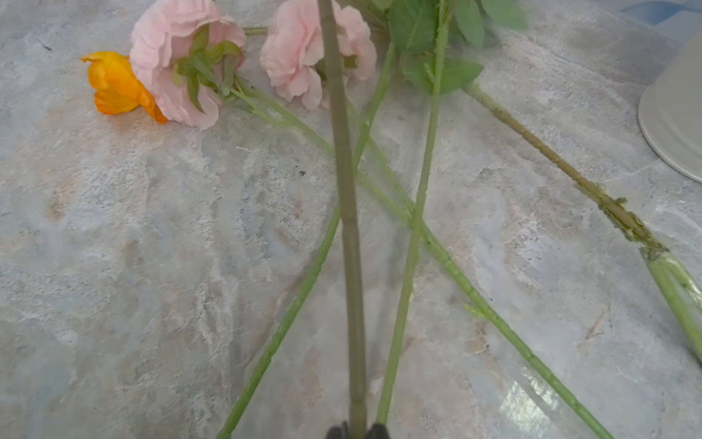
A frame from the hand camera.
Please give distance of the surface at column 124, row 176 from the surface at column 30, row 109.
99 millimetres

How far would I have to move to get from the surface at column 217, row 389 to the surface at column 164, row 33 in a straight line?
192 millimetres

What's the camera depth reading for the surface at column 164, row 33?
242 millimetres

Report the depth value at the surface at column 29, row 214.
254 millimetres

I wonder if the surface at column 124, row 176 is further away from the camera than the surface at column 548, row 286. Answer yes or no.
Yes

does the surface at column 30, row 109 sit closer to the lens than the surface at column 217, row 389 does
Answer yes or no.
No

Please report the distance between the lens and the surface at column 154, row 208.
254 millimetres

